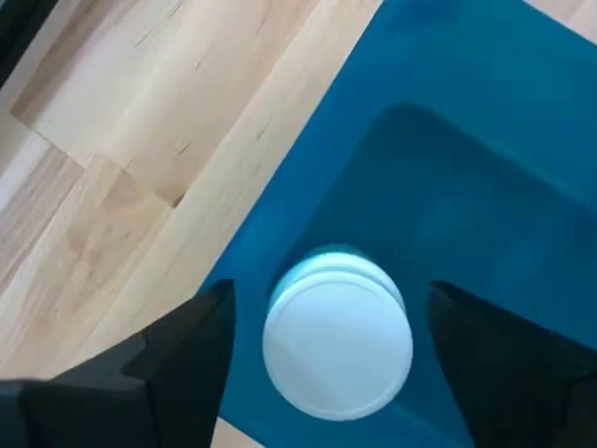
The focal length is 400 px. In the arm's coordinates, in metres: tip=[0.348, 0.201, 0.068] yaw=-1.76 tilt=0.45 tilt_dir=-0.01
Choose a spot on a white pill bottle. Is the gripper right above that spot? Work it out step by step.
White pill bottle: at (340, 336)
Going straight down, the gripper lands at: (334, 298)
Error right in the image ≈ 0.001 m
Error up in the image ≈ -0.007 m
Image right, in the arm's axes = (cos(yaw), sin(yaw)) = (cos(-1.76), sin(-1.76)) = (-0.188, -0.982)
Image up, in the arm's axes = (-sin(yaw), cos(yaw)) = (0.982, -0.188)
Move = error right × image right + error up × image up = 0.001 × (-0.188, -0.982) + (-0.007) × (0.982, -0.188) = (-0.007, 0.000) m
New position = tip + move = (0.348, 0.201) + (-0.007, 0.000) = (0.341, 0.201) m
Length of the move = √((-0.007)² + 0.000²) = 0.007 m
Lined up (within 0.02 m)? 0.007 < 0.02, so yes
